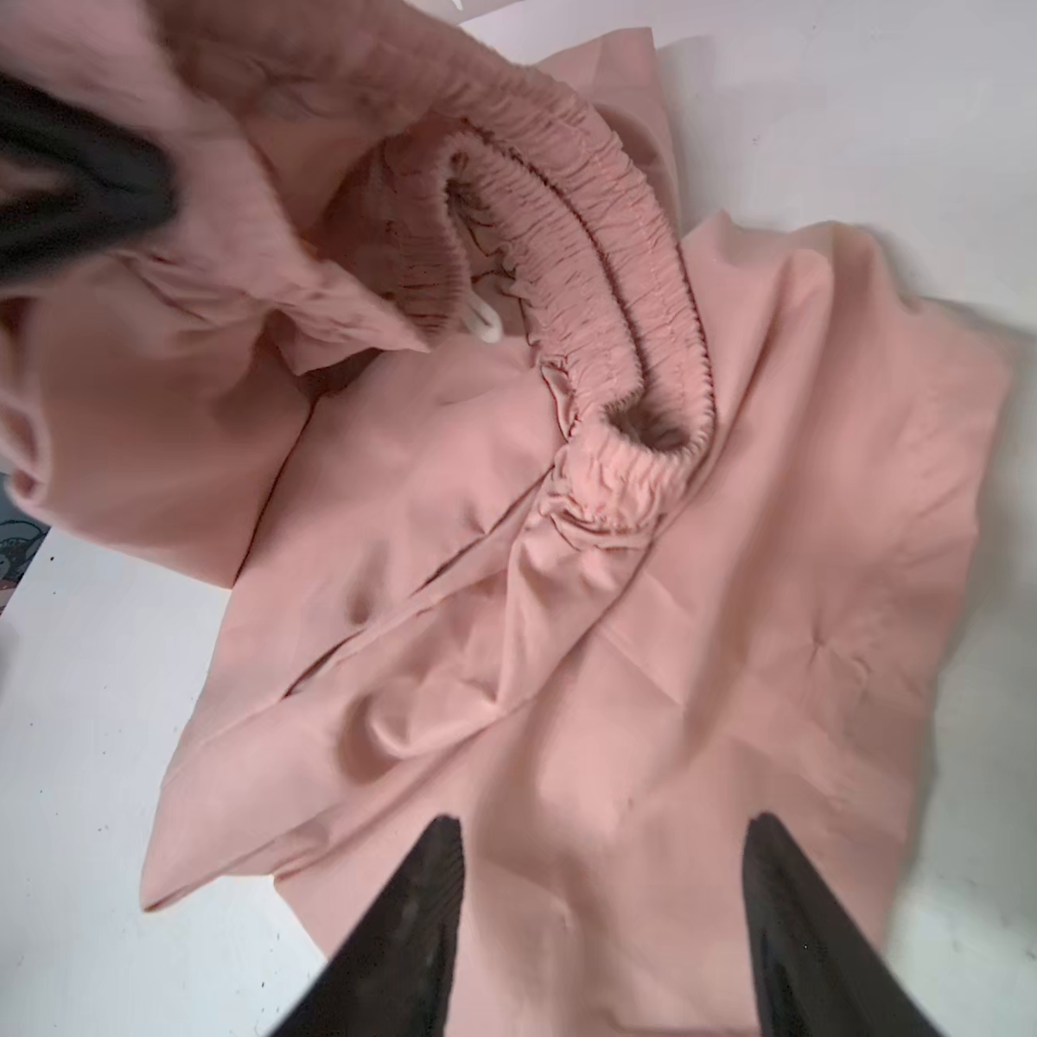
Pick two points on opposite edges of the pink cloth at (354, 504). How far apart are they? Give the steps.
Physical span ≈ 25.1 cm
Opposite edges: (6, 455), (960, 590)
Apparent span = √((960 − 6)² + (590 − 455)²) = 964 px
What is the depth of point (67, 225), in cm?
11.2
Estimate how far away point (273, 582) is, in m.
0.235
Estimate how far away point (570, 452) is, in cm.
18.0
